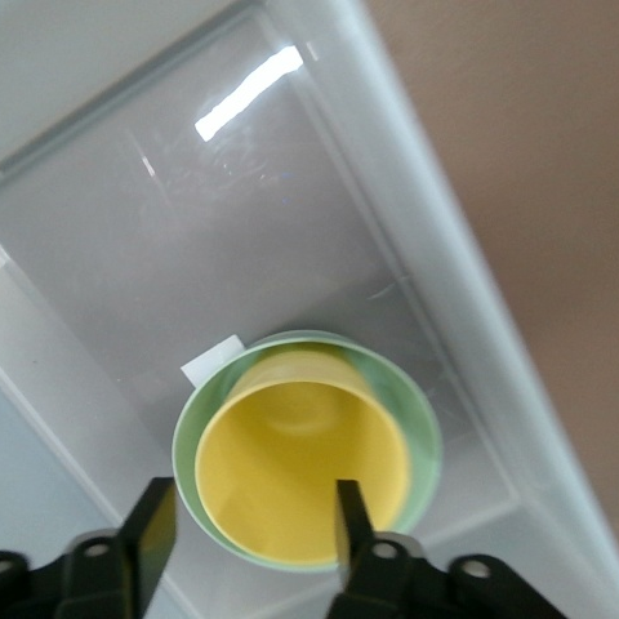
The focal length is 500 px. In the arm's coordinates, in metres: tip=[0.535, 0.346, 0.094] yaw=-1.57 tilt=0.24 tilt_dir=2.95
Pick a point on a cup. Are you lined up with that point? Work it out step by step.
Cup: pixel (295, 440)
Going straight down, the gripper lands at: (274, 378)
Error right in the picture ≈ 0.011 m
Error up in the picture ≈ -0.032 m
Picture right, in the arm's axes = (cos(yaw), sin(yaw)) = (cos(-1.57), sin(-1.57)) = (0.001, -1.000)
Picture up, in the arm's axes = (-sin(yaw), cos(yaw)) = (1.000, 0.001)
Move = error right · picture right + error up · picture up = 0.011 · (0.001, -1.000) + (-0.032) · (1.000, 0.001) = (-0.032, -0.011) m
Goal = tip + move = (0.535, 0.346) + (-0.032, -0.011) = (0.503, 0.335) m
Length of the move = √((-0.032)² + (-0.011)²) = 0.034 m
Lined up (within 0.02 m)? 0.034 ≥ 0.02, so no
